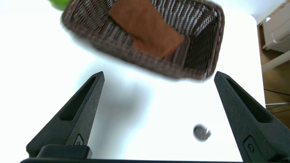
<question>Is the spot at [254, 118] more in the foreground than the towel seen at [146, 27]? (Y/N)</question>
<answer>Y.</answer>
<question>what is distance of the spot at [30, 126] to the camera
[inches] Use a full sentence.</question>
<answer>In this image, the depth of the spot at [30, 126] is roughly 11.2 in.</answer>
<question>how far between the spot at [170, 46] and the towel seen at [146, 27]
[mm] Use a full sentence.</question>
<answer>Measured point to point, the spot at [170, 46] and the towel seen at [146, 27] are 76 mm apart.</answer>
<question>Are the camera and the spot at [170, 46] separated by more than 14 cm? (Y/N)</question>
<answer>Y.</answer>
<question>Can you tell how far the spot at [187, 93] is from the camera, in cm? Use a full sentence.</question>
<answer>Measured from the camera, the spot at [187, 93] is 36.4 cm away.</answer>
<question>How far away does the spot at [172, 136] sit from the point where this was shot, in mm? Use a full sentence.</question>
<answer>The spot at [172, 136] has a depth from the camera of 319 mm.</answer>
